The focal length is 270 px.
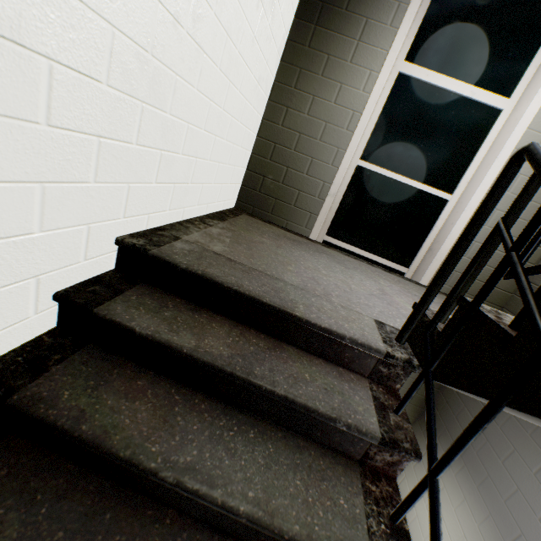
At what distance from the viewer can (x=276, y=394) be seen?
39.3 inches

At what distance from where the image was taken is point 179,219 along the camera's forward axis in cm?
183

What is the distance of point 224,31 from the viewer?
4.75 ft

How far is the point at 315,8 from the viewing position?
2.34 metres

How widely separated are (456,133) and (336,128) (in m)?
1.14

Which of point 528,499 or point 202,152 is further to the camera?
point 528,499

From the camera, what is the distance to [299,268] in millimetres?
1839

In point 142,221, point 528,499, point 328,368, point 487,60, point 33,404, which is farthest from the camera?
point 487,60

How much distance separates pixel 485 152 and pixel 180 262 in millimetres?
2979

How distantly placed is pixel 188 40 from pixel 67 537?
5.97ft

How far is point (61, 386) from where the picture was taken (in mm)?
913

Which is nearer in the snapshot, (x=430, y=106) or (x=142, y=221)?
(x=142, y=221)

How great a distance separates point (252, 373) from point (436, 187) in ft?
8.99

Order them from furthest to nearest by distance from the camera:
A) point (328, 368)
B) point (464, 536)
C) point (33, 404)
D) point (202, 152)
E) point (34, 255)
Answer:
1. point (464, 536)
2. point (202, 152)
3. point (328, 368)
4. point (34, 255)
5. point (33, 404)

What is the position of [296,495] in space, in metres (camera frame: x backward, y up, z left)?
(-0.87, -0.72, -0.08)

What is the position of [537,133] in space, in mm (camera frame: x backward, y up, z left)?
(-2322, 1179, -2290)

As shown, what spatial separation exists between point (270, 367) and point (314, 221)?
2.05m

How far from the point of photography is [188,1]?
3.66 feet

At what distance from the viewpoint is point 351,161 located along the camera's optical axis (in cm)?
273

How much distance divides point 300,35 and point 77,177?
8.16ft

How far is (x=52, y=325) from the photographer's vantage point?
1112mm

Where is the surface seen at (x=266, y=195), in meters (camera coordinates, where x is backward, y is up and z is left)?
(-2.88, 0.80, 0.04)

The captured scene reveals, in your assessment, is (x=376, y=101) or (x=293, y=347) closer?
(x=293, y=347)
